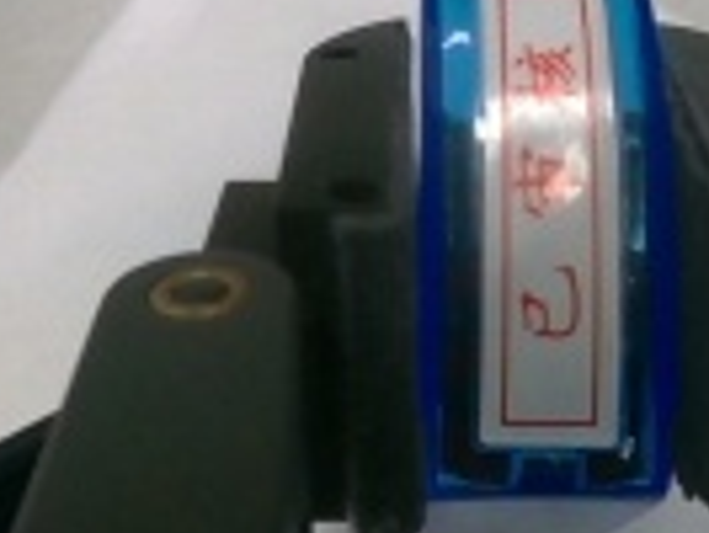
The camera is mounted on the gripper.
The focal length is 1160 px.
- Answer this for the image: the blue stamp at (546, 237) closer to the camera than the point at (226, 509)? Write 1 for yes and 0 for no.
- 0
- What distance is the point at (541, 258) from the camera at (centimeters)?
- ~9.8 cm
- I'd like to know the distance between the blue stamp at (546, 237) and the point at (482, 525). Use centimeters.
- ~3.0 cm
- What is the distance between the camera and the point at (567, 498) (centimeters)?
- ~10.1 cm
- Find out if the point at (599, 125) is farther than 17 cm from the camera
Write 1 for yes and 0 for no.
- 0
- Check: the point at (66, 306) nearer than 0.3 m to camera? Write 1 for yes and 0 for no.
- 1
